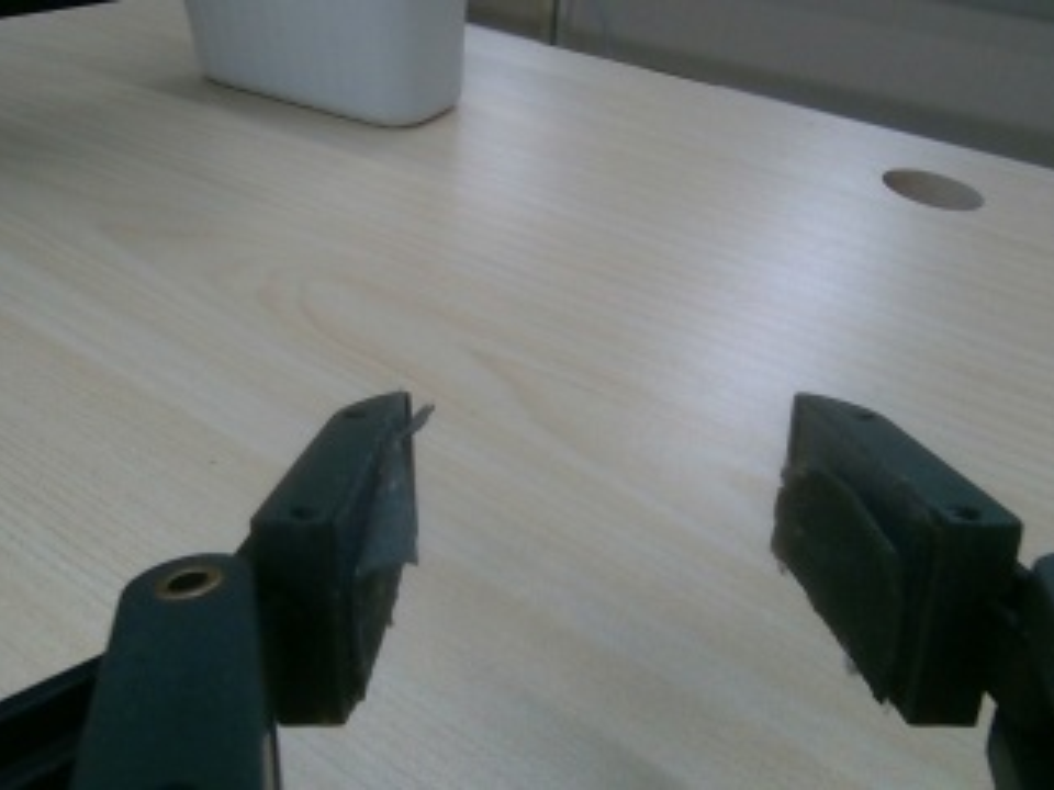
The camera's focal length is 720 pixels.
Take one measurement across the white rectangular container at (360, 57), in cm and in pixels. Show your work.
Physical size ≈ 14.2 cm
Edge pixels: (202, 62), (459, 62)
Size in the image = 459 − 202 = 257 px
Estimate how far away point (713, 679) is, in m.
0.15
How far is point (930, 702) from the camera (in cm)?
7.3
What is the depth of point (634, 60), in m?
1.64
